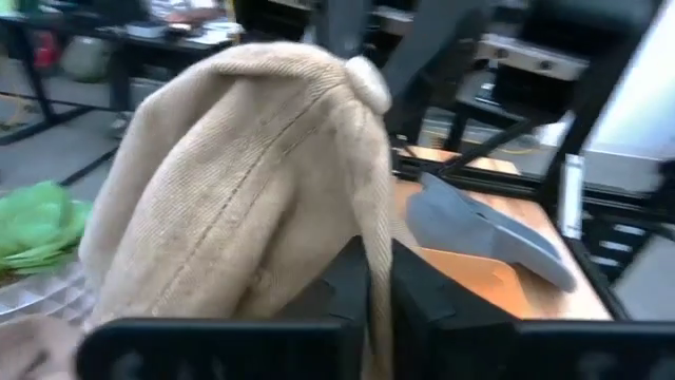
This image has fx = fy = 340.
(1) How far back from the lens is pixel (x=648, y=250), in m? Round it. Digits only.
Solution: 0.70
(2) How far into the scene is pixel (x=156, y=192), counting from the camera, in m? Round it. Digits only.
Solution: 0.10
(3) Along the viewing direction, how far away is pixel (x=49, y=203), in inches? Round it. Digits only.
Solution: 11
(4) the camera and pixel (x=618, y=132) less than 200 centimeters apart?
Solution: no
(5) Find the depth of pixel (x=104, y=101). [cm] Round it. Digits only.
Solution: 283
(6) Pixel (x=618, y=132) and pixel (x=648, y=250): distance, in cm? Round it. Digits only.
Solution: 287
